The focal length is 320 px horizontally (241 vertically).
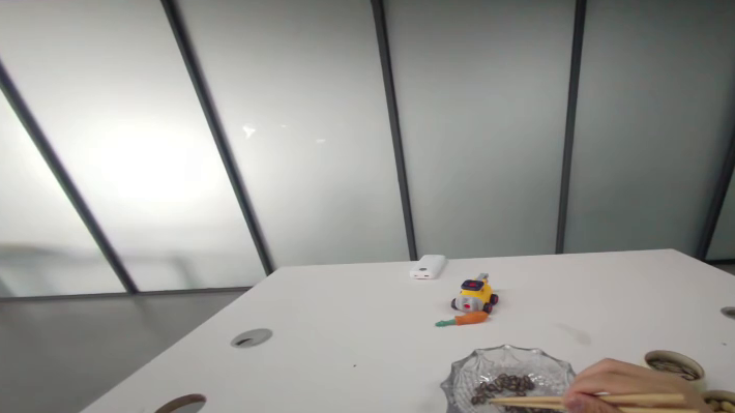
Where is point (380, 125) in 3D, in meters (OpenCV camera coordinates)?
(0.091, -0.593, 1.960)

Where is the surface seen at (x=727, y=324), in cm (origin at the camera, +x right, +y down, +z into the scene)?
(64.9, 28.0, 41.2)

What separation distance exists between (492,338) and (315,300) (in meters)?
0.443

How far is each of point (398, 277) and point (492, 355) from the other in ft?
1.431

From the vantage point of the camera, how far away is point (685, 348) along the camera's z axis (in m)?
0.369

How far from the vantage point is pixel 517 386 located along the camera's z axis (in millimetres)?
372

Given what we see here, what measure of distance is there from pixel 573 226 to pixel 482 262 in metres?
1.500

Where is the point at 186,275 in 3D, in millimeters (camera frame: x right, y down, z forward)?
(-1429, 787, 3046)

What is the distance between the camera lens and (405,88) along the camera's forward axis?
1.871m

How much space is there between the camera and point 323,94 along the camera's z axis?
194.6cm

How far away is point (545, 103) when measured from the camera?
1700 millimetres

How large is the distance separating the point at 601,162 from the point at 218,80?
2218mm

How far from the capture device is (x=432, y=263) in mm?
877

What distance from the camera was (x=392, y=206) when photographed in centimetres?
209.6

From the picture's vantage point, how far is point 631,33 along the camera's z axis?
4.863 ft

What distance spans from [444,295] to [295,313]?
331mm

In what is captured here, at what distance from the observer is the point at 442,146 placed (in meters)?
1.921
